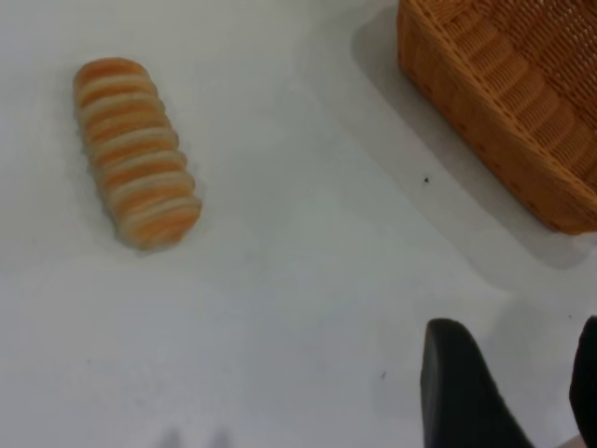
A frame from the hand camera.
Comparing point x=547, y=91 with the bread near x=138, y=152, the nearer to the camera is the bread near x=138, y=152.
Comparing point x=208, y=73 with point x=192, y=177, the object at greater depth is point x=208, y=73.
In camera coordinates, point x=55, y=231 has a depth of 0.401m.
The segment joining point x=155, y=324 and point x=298, y=145 has a length of 0.192m.
Of point x=155, y=324 and point x=298, y=145, the camera is farther from point x=298, y=145.
